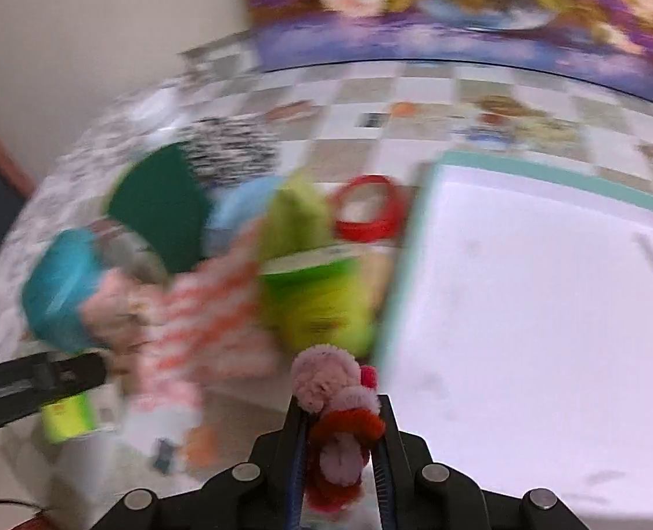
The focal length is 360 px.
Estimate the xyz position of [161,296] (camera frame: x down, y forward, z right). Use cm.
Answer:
(2.0, 24.0, -12.0)

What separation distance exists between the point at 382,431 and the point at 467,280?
0.147m

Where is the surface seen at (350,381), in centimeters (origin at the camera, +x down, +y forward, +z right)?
(3.2, 9.3, 0.7)

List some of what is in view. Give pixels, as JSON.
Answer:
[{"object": "red ring", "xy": [370, 214]}]

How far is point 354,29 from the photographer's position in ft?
1.271

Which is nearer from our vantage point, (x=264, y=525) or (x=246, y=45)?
(x=264, y=525)

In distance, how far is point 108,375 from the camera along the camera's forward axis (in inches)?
6.31

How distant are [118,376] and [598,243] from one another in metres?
0.355

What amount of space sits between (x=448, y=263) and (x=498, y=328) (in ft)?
0.176

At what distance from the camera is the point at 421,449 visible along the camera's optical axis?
8.0 centimetres

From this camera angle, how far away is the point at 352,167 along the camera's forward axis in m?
0.296

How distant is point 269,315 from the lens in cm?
19.3

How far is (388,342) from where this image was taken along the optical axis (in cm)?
17.6

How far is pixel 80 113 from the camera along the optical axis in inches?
29.44

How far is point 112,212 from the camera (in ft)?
0.674

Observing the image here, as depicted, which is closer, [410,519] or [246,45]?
[410,519]

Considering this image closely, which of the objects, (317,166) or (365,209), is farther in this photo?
(317,166)

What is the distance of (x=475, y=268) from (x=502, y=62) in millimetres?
311
